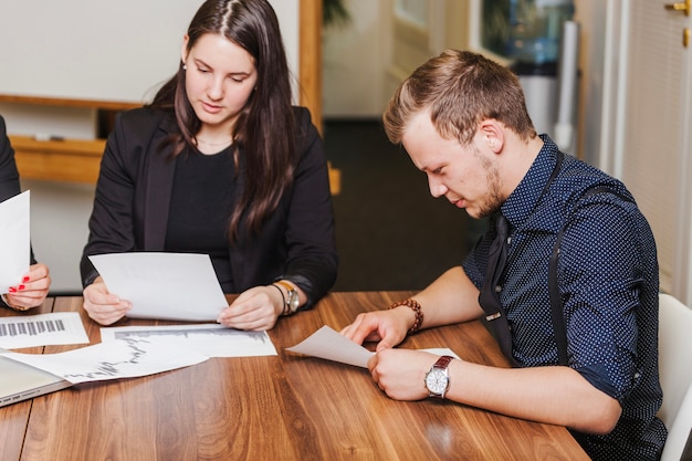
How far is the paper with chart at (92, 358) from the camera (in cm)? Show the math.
Opposite edges: (0, 352), (207, 358)
Actual size ≈ 37.9 cm
Size in the image = √((207 - 0)² + (358 - 352)²) = 207 px
Focal length ≈ 1000 px
Depth = focal length · actual size / size in the image = 1000 · 37.9 / 207 = 183.1 cm
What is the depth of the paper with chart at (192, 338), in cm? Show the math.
Opposite edges: (101, 340), (271, 340)
Actual size ≈ 33.9 cm
Size in the image = 271 - 101 = 170 px
Depth = focal length · actual size / size in the image = 1000 · 33.9 / 170 = 199.4 cm
